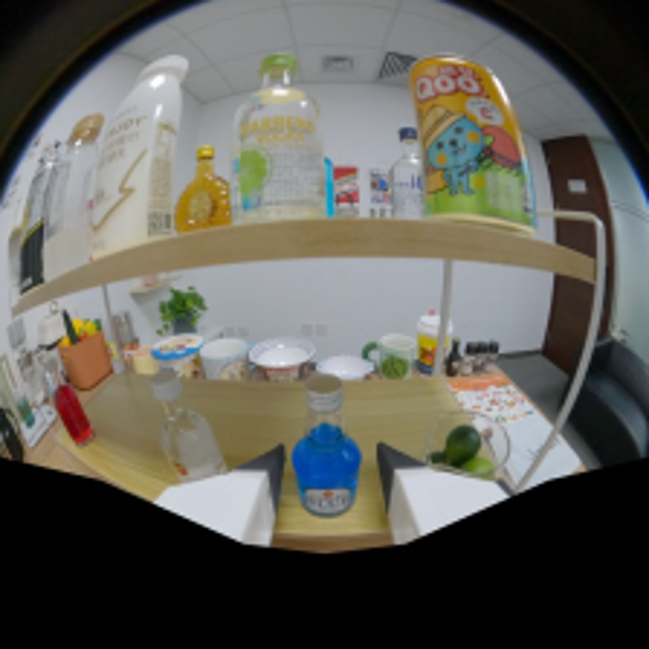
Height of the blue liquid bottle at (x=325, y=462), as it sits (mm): 99
